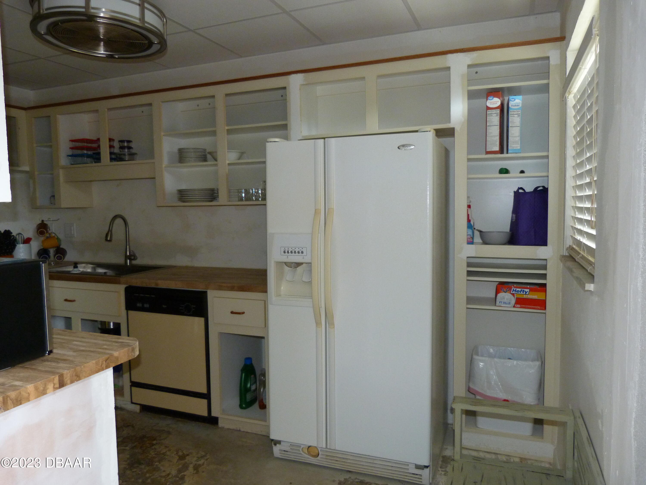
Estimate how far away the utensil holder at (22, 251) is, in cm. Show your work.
Edges: (13, 252), (32, 252)
Physical size: about 14.7 cm
Size in pixels = 32 - 13 = 19 px
Focal length: about 470 px
Depth = focal length * physical size / size in pixels = 470 * 14.7 / 19 = 363.6 cm
